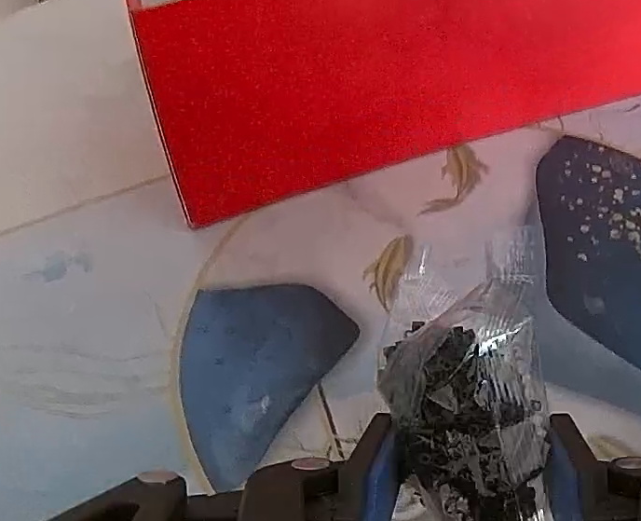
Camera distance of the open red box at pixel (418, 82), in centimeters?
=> About 29.4 cm from the camera.
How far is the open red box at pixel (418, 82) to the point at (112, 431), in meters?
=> That's roughly 0.190 m.
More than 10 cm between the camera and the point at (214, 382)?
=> yes
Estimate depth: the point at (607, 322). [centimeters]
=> The point at (607, 322) sits about 24.5 cm away.
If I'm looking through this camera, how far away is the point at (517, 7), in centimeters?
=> I'd say 28.1 cm.
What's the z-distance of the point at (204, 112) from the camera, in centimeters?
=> The depth is 27.1 cm.
